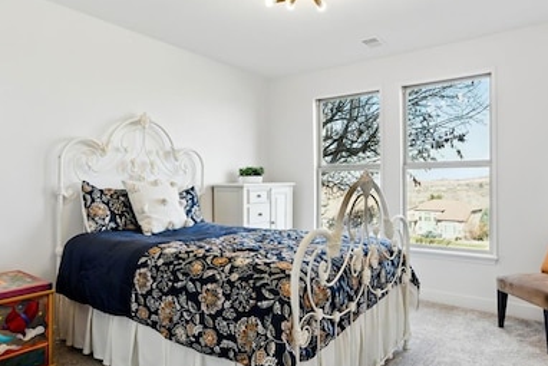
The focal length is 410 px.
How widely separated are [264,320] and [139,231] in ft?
5.54

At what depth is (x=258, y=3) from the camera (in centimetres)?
303

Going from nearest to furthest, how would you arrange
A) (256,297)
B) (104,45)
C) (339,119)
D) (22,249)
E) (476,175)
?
(256,297)
(22,249)
(104,45)
(476,175)
(339,119)

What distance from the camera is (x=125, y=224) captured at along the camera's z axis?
9.92 feet

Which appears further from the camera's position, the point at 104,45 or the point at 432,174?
the point at 432,174

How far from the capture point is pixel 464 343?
2.94 metres

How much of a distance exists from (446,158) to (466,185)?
1.05 ft

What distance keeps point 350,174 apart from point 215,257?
2932mm

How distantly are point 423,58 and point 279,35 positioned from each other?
1477 millimetres

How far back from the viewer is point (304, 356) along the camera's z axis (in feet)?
5.31

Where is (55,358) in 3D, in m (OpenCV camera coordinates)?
(-1.40, 1.11, 2.49)

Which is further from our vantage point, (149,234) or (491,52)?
(491,52)

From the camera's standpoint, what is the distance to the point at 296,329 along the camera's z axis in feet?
5.12

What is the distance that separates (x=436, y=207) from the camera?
4128 millimetres

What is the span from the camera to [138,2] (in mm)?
2964

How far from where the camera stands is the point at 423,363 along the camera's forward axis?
260cm

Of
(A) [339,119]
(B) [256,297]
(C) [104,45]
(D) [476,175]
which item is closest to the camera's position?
(B) [256,297]

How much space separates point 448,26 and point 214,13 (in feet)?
6.42

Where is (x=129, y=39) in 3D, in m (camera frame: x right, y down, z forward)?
(-1.26, -1.25, 3.48)

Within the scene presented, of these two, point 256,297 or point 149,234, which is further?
point 149,234

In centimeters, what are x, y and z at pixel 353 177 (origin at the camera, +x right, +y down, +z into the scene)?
(89, -6, 465)

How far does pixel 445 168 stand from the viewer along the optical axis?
4075 mm

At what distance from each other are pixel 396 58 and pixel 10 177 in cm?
362
